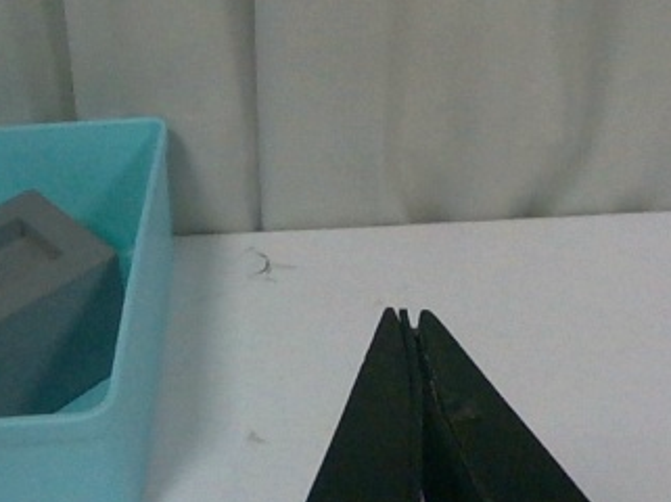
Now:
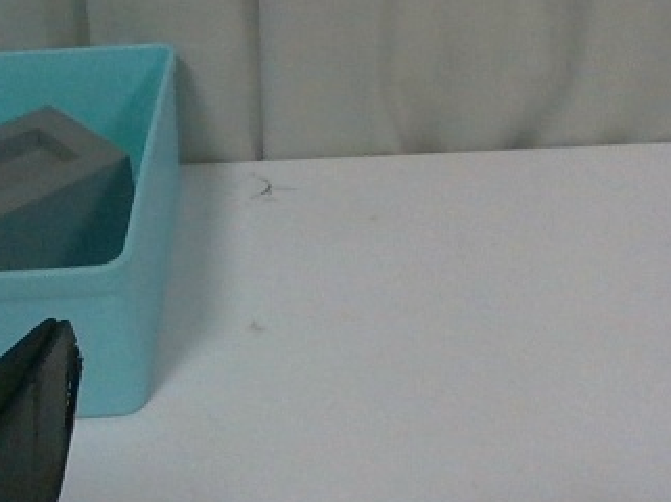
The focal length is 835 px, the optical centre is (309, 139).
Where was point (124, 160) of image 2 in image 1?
[112, 259]
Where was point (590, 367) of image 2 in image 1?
[617, 484]
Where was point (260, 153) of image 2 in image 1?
[258, 224]
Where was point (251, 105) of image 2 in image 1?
[249, 175]
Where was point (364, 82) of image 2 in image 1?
[369, 152]
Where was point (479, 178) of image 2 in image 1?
[492, 252]
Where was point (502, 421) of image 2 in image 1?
out of view
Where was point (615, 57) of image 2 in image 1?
[636, 123]
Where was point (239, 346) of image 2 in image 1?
[238, 459]
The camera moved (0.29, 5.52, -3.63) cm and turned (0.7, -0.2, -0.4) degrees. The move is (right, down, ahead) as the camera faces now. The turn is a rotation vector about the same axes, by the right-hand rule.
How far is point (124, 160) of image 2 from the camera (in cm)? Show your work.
Match in image 1: (112, 259)
Lens distortion: small
Corrected for the turn = (112, 259) rotated by (-0.7, 0.2, 0.4) degrees = (114, 268)
Parallax in y = 268 − 160 = 108 px
Pixels from centre = 268 − 139 = 129 px
Depth = (focal length × move down − pixels from centre × move ahead) / parallax = (835 × 5.52 − 129 × (-3.63)) / 108 = (4609.2 − (-468.27)) / 108 = 5077.47 / 108 = 47.0 cm
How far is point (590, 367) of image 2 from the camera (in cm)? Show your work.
Match in image 1: (617, 484)
Lens distortion: small
Corrected for the turn = (617, 484) rotated by (-0.7, 0.2, 0.4) degrees = (619, 499)
Parallax in y = 499 − 367 = 132 px
Pixels from centre = 499 − 139 = 360 px
Depth = (focal length × move down − pixels from centre × move ahead) / parallax = (835 × 5.52 − 360 × (-3.63)) / 132 = (4609.2 − (-1306.8)) / 132 = 5916 / 132 = 44.8 cm
